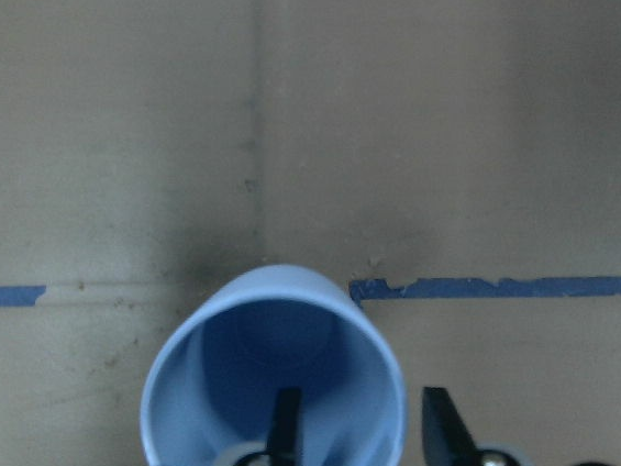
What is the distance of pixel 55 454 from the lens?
263mm

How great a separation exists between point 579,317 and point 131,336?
0.226 metres

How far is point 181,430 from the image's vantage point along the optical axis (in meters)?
0.170

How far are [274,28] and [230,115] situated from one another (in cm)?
4.6

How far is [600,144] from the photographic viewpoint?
244mm

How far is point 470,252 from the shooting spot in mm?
250

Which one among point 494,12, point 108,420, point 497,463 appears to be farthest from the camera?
point 108,420

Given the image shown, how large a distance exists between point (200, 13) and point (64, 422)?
21.2 cm

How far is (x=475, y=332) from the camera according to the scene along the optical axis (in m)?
0.255

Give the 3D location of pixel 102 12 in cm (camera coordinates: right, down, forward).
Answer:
(-9.6, -10.2, 23.7)

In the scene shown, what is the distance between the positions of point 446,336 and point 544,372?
5.5 cm

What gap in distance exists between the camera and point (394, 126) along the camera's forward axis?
0.797 ft

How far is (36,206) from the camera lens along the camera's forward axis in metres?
0.248

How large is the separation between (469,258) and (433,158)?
5.3cm

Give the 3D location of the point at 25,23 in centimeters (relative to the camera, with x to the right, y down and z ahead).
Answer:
(-13.1, -9.7, 23.8)

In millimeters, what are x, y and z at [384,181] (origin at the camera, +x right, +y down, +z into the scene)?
(36, -25, 246)

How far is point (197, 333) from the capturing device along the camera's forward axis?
0.196m

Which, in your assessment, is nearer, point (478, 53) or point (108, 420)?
point (478, 53)

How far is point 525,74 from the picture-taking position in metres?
0.240

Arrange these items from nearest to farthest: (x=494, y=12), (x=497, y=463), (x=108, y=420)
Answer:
(x=497, y=463) < (x=494, y=12) < (x=108, y=420)

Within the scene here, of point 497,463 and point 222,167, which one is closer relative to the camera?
point 497,463

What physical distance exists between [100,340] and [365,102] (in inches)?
6.86
